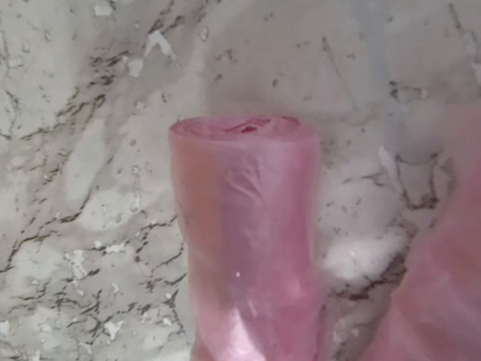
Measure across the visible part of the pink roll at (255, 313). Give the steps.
Real span ≈ 3.5 cm
Edges: (194, 318), (323, 308)
Span in pixels = √((323 − 194)² + (318 − 308)²) = 129 px
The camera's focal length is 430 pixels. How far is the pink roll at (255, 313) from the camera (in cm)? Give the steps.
Depth = focal length × real span / span in pixels = 430 × 3.5 / 129 = 11.7 cm
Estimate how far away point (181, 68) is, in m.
0.13
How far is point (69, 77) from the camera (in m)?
0.14
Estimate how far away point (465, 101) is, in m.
0.11
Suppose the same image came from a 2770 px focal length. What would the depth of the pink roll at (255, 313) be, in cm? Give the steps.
Depth = focal length × real span / span in pixels = 2770 × 3.5 / 129 = 75.2 cm
